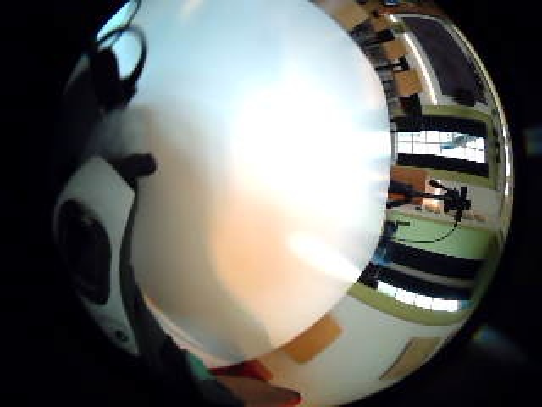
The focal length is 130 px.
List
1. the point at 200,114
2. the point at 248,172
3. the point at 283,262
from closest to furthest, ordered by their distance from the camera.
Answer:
the point at 200,114 → the point at 248,172 → the point at 283,262

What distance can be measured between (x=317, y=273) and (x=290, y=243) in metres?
0.090

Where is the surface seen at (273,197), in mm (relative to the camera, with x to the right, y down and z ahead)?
(-1, 1, 102)

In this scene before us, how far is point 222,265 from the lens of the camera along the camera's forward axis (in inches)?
3.58

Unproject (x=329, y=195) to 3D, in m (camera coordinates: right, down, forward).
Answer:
(0.062, 0.000, 0.140)

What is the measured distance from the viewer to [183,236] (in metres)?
0.071

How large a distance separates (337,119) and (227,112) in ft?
0.391

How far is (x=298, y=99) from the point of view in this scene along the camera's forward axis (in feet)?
0.302

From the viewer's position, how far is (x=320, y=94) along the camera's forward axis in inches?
4.05

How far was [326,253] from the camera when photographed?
6.38 inches

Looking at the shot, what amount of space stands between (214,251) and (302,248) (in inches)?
3.66

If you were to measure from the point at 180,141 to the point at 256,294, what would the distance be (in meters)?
0.156

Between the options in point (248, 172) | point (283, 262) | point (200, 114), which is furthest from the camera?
point (283, 262)

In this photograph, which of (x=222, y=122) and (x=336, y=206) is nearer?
(x=222, y=122)

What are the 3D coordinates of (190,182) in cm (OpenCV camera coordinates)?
(-5.1, -0.8, 6.8)

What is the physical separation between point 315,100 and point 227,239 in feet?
0.477

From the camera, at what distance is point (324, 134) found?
0.116 meters

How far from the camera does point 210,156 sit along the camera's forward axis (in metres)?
0.072

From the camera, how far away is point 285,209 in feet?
0.365

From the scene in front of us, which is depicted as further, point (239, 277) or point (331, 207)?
point (331, 207)

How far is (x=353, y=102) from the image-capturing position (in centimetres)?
13.3

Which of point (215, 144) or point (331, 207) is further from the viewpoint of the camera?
point (331, 207)

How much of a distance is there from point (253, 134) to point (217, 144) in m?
0.025
